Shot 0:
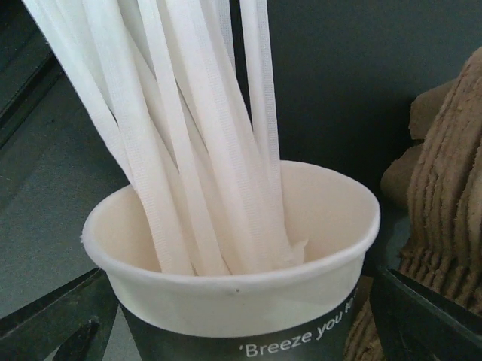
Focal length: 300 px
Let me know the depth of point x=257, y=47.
11.7 centimetres
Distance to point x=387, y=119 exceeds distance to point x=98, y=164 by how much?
3.8 centimetres
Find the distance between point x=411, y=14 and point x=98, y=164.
17.8 centimetres
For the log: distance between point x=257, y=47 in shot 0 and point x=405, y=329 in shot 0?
10.7 centimetres
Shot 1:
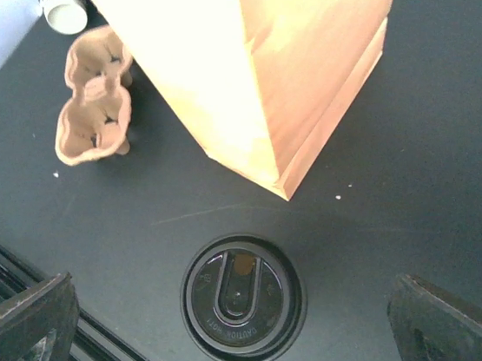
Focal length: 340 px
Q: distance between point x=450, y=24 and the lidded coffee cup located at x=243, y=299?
38.8 centimetres
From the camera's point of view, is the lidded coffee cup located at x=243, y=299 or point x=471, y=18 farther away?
point x=471, y=18
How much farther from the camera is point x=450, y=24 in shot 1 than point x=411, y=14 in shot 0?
23.5 centimetres
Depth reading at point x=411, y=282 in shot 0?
7.9 centimetres
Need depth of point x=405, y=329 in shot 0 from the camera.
7.7 centimetres
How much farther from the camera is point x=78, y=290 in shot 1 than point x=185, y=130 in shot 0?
29.0 centimetres
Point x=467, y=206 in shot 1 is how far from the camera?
32.4 centimetres
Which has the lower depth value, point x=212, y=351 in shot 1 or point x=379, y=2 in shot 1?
point x=212, y=351 in shot 1
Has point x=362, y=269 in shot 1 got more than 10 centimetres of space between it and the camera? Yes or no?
yes
